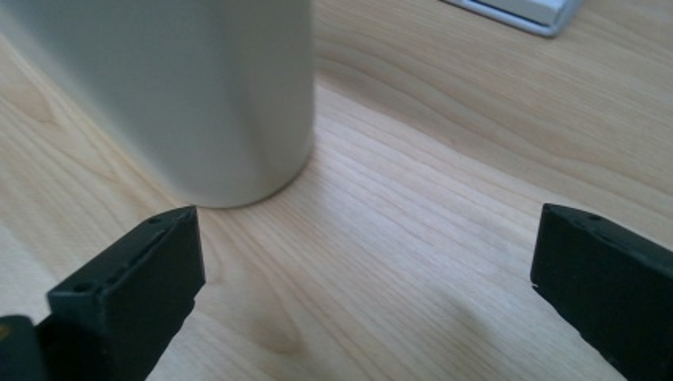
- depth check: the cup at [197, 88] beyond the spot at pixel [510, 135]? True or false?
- false
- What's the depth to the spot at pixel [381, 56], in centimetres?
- 17.7 cm
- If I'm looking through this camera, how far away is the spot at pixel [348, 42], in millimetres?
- 184 mm
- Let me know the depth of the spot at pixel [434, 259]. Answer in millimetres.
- 124 mm
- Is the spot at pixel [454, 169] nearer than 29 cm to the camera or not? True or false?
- true
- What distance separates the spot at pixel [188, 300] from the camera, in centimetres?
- 7.5 cm
